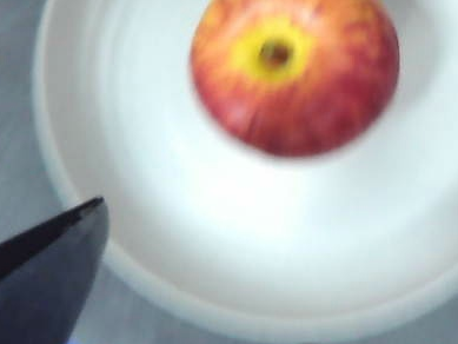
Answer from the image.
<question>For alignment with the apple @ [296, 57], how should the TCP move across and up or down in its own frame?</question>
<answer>To center the apple @ [296, 57] on the tool axis, the gripper moves 0.1 inches to the left and 1.1 inches up.</answer>
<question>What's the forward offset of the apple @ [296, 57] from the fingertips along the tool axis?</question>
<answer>The forward offset of the apple @ [296, 57] from the gripper's fingertips along the gripper's pointing direction is 1.7 inches.</answer>
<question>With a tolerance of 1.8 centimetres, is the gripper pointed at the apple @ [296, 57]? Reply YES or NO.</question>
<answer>NO.</answer>
